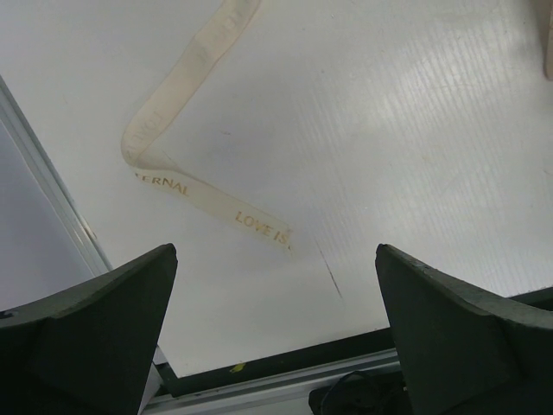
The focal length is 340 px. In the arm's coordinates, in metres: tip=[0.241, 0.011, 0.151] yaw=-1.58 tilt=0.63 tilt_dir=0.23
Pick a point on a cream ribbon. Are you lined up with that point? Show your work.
Cream ribbon: at (216, 38)
Going straight down, the gripper lands at: (305, 187)
Error right in the picture: about -0.069 m
Error up in the picture: about 0.114 m
Picture right, in the arm's axes = (cos(yaw), sin(yaw)) = (cos(-1.58), sin(-1.58)) = (-0.009, -1.000)
Picture up, in the arm's axes = (-sin(yaw), cos(yaw)) = (1.000, -0.009)
Move = error right * picture right + error up * picture up = -0.069 * (-0.009, -1.000) + 0.114 * (1.000, -0.009) = (0.115, 0.068) m
Target = tip + move = (0.241, 0.011) + (0.115, 0.068) = (0.356, 0.079) m
Length of the move = sqrt(0.115^2 + 0.068^2) = 0.134 m
Lined up (within 0.02 m)? 0.134 >= 0.02, so no
